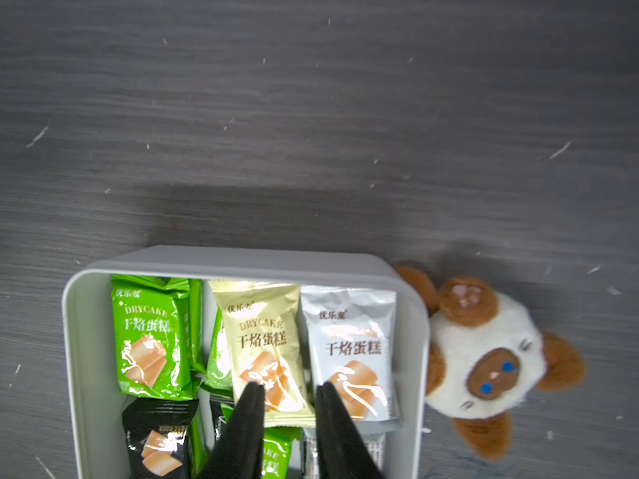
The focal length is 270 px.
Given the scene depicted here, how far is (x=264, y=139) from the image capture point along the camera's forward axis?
0.573ft

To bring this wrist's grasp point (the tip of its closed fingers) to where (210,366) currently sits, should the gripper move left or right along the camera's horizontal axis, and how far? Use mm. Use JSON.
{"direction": "left", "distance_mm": 64}

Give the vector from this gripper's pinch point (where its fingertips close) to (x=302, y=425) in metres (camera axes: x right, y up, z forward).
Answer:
(-0.003, -0.053, 0.065)

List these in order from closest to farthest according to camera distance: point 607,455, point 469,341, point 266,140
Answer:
1. point 469,341
2. point 266,140
3. point 607,455

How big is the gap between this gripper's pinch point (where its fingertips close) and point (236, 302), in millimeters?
75

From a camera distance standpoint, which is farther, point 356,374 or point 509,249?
point 509,249

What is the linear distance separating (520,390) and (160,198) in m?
0.244

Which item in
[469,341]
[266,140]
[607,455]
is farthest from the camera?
[607,455]

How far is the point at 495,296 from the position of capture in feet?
0.501

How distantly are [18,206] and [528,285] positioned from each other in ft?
1.193

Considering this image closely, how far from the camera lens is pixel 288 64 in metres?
0.169

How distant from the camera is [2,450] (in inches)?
8.44

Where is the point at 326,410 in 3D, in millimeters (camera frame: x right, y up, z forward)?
(2, -47, 79)

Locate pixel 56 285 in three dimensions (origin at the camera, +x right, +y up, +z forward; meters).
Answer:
(-0.205, -0.033, 0.193)

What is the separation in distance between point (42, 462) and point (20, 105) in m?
0.275

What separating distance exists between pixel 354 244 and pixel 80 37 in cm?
22.7

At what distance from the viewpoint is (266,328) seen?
0.153 metres

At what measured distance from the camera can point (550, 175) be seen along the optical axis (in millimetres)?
173

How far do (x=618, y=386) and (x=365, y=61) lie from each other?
0.251 m

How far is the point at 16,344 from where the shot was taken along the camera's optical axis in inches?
7.90

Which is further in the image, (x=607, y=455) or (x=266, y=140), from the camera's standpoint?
(x=607, y=455)

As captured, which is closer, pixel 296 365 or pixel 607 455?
pixel 296 365

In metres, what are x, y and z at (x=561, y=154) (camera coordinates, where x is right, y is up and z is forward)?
(0.142, 0.047, 0.171)

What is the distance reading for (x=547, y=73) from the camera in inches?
6.52

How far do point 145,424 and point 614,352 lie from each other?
30.1cm

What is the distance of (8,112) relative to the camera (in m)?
0.177

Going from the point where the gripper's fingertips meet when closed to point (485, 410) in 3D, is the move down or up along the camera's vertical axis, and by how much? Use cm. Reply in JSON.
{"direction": "down", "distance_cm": 3.6}
